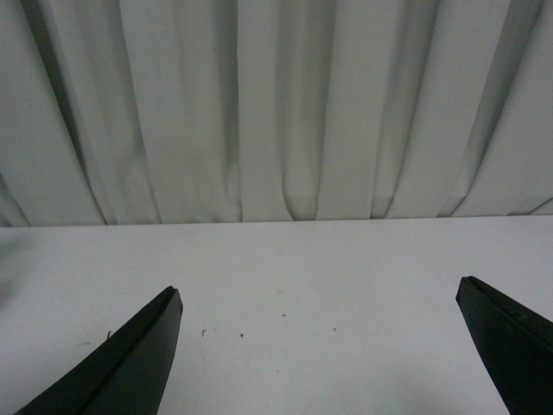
Point (x=207, y=109) from point (x=384, y=296), distance? Give it in millimetres.
352

depth from camera for point (x=384, y=296)
Give it in millimetres.
460

How far off is point (x=444, y=79) from whoever took this picture? Give it in millimetres.
451

how far is it point (x=444, y=79) to point (x=206, y=271)
Give it in millimetres.
421

I'm wondering how far point (x=338, y=155) is from point (x=41, y=84). Give it in millimetres.
420

